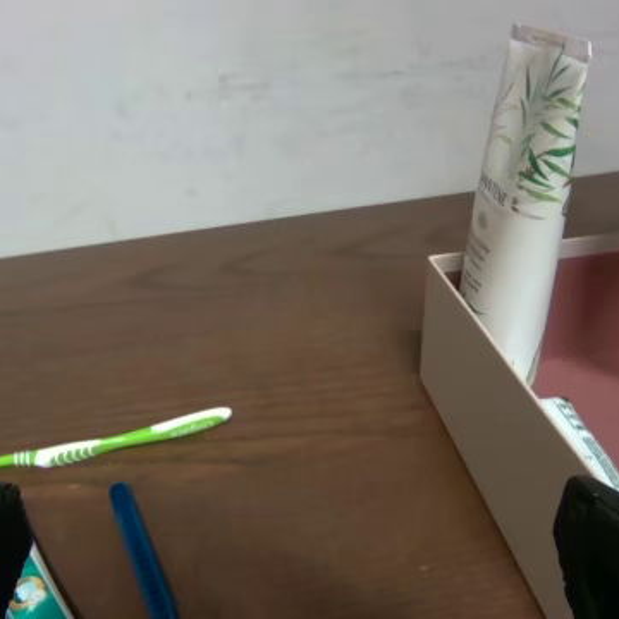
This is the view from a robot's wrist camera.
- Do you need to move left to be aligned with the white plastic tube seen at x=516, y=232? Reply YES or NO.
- NO.
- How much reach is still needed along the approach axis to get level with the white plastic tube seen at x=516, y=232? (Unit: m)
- 0.177m.
